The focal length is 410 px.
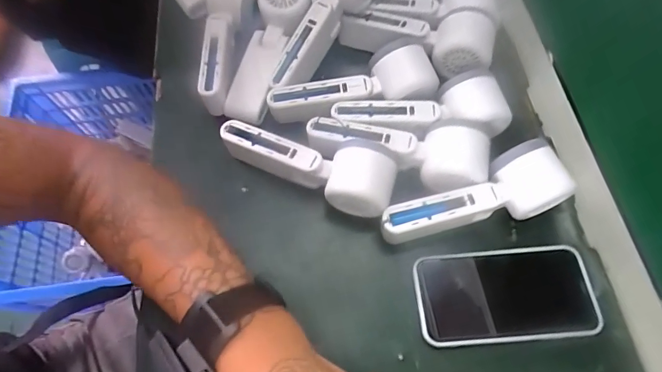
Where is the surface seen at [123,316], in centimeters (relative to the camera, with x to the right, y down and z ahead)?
(-25.6, 16.1, 50.1)

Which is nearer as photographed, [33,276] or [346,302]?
[346,302]

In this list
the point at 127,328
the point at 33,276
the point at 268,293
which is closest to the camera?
the point at 268,293

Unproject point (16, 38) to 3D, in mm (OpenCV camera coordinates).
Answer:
(-867, -408, 1095)

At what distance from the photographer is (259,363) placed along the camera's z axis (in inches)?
9.41

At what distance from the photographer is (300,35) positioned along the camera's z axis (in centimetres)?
40.1

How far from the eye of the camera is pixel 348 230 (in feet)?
1.25

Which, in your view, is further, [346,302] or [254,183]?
[254,183]

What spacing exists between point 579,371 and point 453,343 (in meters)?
0.10

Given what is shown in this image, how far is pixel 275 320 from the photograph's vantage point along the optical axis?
26.3cm

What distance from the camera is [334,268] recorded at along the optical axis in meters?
0.36

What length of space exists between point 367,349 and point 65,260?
80.9cm

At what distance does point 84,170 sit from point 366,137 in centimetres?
23.5

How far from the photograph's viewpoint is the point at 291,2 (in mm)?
422

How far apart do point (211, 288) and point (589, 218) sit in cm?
33.9

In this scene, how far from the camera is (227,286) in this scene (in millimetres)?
265

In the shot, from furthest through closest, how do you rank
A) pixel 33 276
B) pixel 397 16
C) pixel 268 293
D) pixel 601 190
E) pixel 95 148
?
pixel 33 276 > pixel 397 16 > pixel 601 190 > pixel 95 148 > pixel 268 293

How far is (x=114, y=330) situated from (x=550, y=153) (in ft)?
1.62

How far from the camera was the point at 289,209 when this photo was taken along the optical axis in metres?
0.39

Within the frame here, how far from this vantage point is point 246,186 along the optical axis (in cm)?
39.6

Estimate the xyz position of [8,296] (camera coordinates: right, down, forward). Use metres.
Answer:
(-0.532, 0.182, 0.663)

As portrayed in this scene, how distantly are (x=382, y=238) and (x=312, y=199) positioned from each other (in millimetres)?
75

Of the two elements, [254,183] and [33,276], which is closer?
[254,183]
